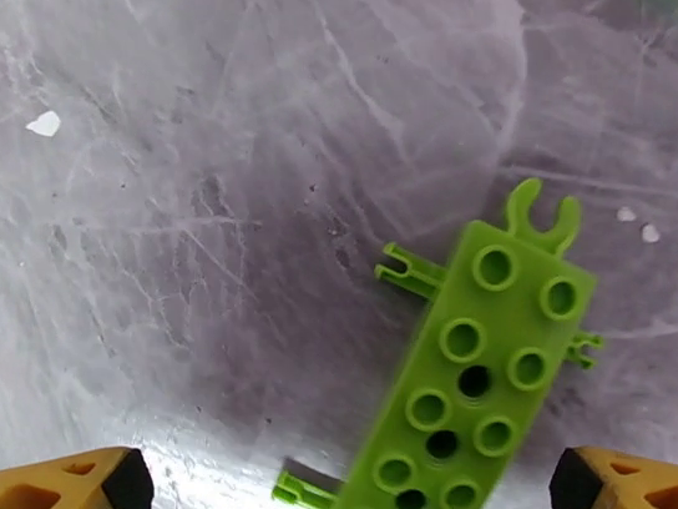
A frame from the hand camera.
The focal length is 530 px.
How far is the green lego at <471, 363> in front of your fingers, counting only the gripper's forward direction? Answer in centimeters. Format: JSON
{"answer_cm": 1.8}

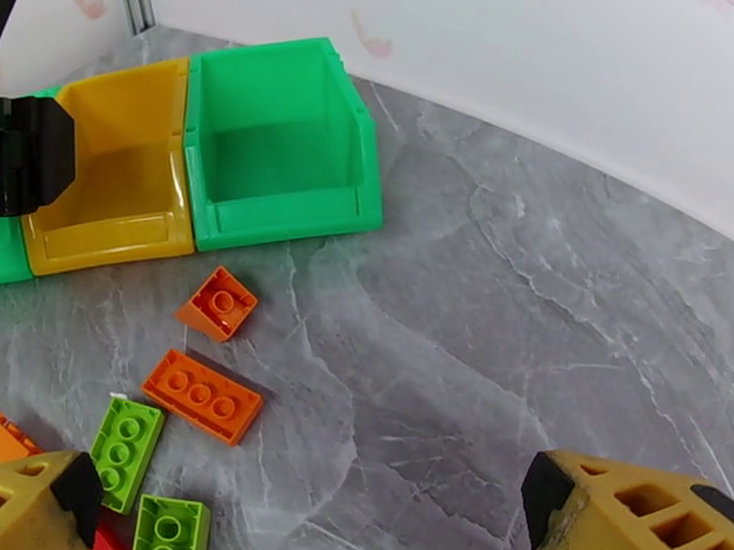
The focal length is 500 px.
How far is the containers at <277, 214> in front of your fingers, counting only the gripper's forward direction? Answer in centimeters. Format: JSON
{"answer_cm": 22.7}

